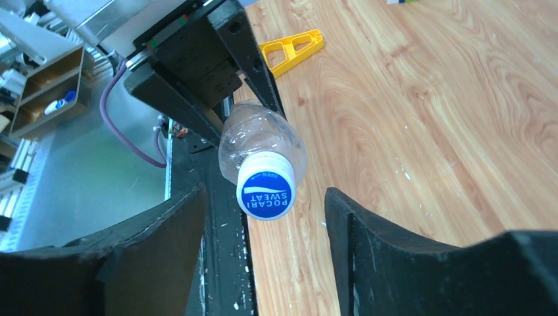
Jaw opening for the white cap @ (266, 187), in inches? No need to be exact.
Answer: Roughly 1in.
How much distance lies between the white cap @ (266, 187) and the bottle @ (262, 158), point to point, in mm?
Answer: I'd say 17mm.
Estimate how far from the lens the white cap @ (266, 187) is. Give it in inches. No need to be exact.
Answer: It's 5in away.
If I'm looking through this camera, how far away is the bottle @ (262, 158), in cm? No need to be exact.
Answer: Its depth is about 14cm.
